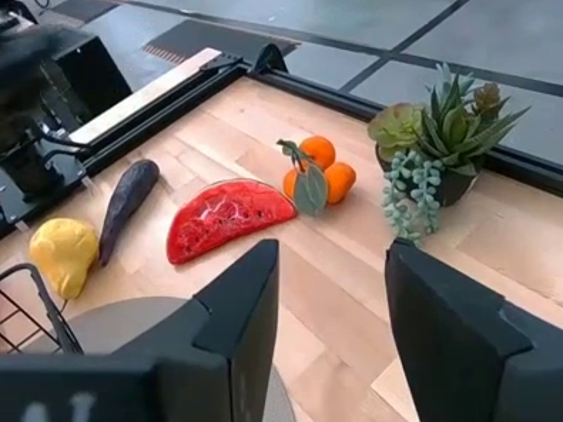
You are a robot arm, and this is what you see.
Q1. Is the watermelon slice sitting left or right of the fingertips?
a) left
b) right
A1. a

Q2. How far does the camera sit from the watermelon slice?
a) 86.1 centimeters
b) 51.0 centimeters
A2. b

